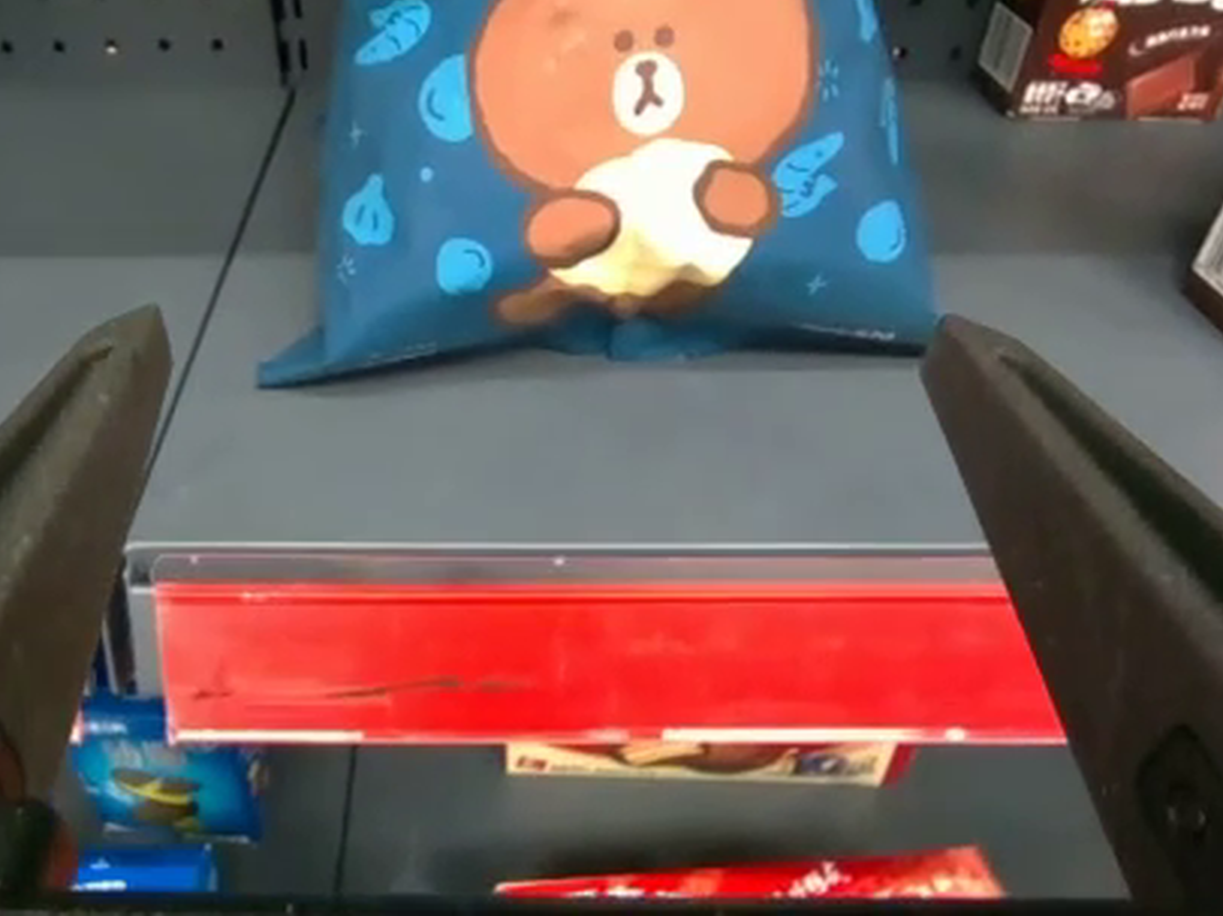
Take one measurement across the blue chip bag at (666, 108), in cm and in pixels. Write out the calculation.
Actual size ≈ 15.0 cm
Edge pixels: (329, 108), (896, 108)
Size in pixels = 896 - 329 = 567 px
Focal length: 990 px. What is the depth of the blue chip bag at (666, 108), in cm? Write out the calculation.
Depth = focal length * actual size / size in pixels = 990 * 15.0 / 567 = 26.2 cm
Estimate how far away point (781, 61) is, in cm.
24.0
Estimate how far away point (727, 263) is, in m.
0.256
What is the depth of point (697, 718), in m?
0.242
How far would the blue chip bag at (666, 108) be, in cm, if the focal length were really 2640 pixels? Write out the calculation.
Depth = focal length * actual size / size in pixels = 2640 * 15.0 / 567 = 69.8 cm
